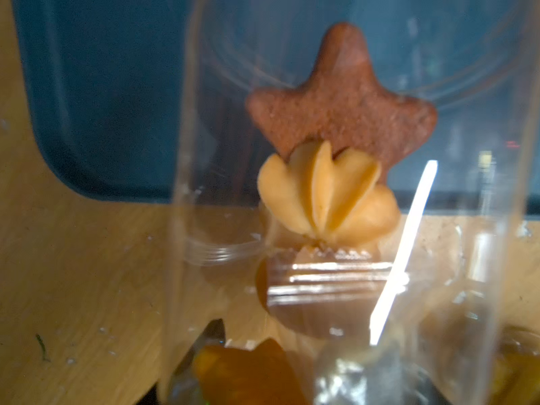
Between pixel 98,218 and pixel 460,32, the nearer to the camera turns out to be pixel 460,32.
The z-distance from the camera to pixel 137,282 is 15.3 centimetres.
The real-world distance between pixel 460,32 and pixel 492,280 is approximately 12.7 centimetres.
